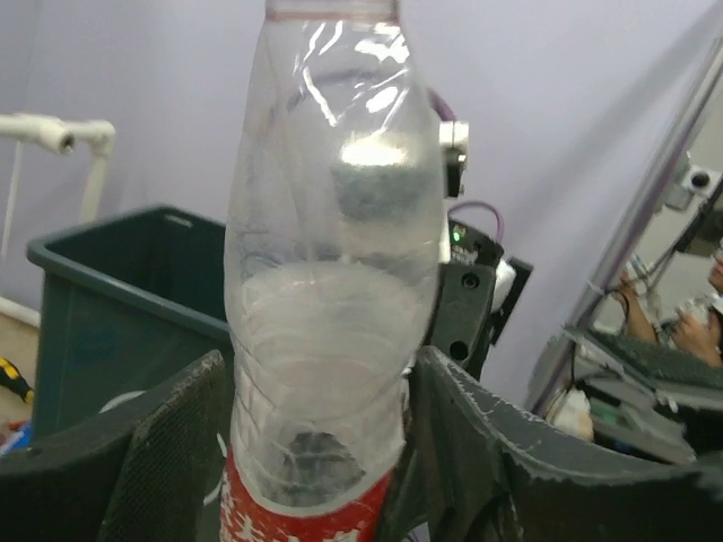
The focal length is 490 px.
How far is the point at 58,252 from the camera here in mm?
424

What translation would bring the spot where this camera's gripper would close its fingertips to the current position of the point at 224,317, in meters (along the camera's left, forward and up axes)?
(0.179, 0.520, -0.040)

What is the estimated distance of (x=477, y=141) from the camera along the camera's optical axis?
0.78 m

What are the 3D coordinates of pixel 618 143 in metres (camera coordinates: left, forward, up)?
(-0.397, 0.760, 0.196)

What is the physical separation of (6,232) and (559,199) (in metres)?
1.01

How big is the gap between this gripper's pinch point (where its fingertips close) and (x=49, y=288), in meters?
0.36

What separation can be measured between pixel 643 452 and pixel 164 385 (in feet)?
4.95

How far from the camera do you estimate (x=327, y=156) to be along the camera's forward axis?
10.4cm

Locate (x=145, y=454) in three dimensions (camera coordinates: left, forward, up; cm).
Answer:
(3.5, 7.7, -3.0)

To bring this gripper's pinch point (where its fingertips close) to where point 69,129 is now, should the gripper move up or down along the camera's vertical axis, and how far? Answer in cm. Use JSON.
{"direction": "up", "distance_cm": 21.1}

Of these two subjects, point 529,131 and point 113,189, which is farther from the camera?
point 113,189

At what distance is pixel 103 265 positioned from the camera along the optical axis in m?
0.50

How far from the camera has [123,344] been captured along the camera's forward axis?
41.1cm

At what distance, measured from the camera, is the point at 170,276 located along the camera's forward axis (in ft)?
2.13

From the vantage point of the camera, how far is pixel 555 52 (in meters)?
0.73

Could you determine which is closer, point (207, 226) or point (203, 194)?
point (207, 226)

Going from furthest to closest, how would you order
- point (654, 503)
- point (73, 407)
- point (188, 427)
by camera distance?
point (73, 407) > point (188, 427) > point (654, 503)

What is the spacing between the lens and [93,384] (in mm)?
430

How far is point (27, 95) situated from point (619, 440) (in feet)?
5.13

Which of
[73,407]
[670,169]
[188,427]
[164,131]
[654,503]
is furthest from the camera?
[164,131]

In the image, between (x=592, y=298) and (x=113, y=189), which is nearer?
(x=592, y=298)

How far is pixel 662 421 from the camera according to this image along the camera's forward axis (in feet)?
4.45

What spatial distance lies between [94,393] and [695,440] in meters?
1.53

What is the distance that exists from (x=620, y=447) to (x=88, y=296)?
1.40 metres

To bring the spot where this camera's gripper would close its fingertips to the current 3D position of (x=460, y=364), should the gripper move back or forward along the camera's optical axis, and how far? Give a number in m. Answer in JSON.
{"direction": "forward", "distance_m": 0.056}

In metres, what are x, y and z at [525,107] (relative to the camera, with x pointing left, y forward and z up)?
(-0.253, 0.758, 0.252)

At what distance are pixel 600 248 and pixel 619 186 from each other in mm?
103
